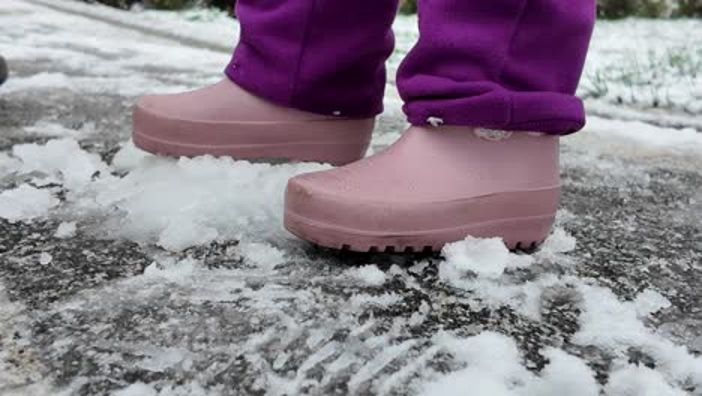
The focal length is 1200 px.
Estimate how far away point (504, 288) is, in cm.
107.8
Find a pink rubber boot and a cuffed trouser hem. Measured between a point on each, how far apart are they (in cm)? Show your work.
Pink rubber boot: at (432, 192), depth: about 114.2 cm
Cuffed trouser hem: at (504, 111), depth: about 114.4 cm
Difference in the image plane: about 10.3 cm
Depth difference = 114.4 - 114.2 = 0.2 cm
Distance = sqrt(difference in the image plane^2 + depth difference^2) = sqrt(10.3^2 + 0.2^2) = 10.3 cm
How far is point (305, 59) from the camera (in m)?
1.320
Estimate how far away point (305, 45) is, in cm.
131.6
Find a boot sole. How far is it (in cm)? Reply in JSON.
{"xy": [434, 234], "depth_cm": 113.1}
